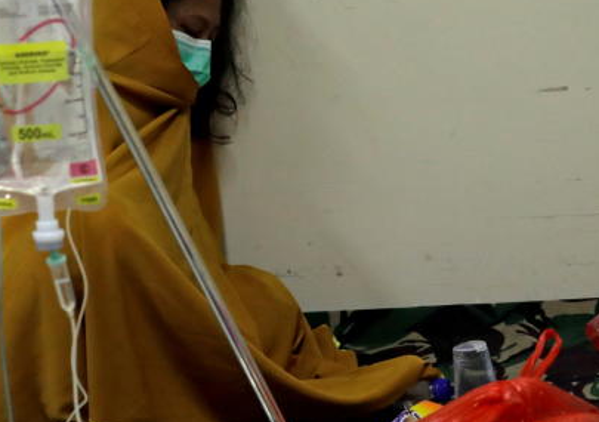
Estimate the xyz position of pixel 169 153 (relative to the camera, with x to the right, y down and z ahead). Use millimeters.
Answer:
(-242, -107, 2611)

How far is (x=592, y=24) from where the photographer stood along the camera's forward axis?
9.01 ft

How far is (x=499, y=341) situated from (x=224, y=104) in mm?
718

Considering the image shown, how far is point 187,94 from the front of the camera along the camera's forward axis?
2624 millimetres

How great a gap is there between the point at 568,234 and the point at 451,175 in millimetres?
265

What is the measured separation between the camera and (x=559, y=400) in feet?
6.65

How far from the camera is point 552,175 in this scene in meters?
2.82

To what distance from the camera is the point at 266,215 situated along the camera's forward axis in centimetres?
288

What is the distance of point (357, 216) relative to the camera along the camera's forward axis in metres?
2.87

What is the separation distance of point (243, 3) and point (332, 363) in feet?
2.37

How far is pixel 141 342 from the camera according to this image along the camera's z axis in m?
2.35

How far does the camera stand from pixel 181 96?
262 centimetres

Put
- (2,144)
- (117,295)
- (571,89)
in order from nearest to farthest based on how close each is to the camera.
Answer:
(2,144) → (117,295) → (571,89)

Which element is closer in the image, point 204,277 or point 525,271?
point 204,277

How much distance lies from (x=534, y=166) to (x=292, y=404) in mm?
763

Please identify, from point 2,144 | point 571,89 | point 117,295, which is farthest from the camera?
point 571,89

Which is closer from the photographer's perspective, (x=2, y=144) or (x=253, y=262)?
(x=2, y=144)

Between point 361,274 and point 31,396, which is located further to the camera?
point 361,274

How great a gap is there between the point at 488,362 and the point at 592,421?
430 millimetres

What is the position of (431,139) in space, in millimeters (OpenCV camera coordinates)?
(262, -141, 2819)

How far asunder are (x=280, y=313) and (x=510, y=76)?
649mm

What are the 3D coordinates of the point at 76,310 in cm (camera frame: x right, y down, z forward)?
(-38, 17, 236)

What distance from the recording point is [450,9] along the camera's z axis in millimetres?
2754
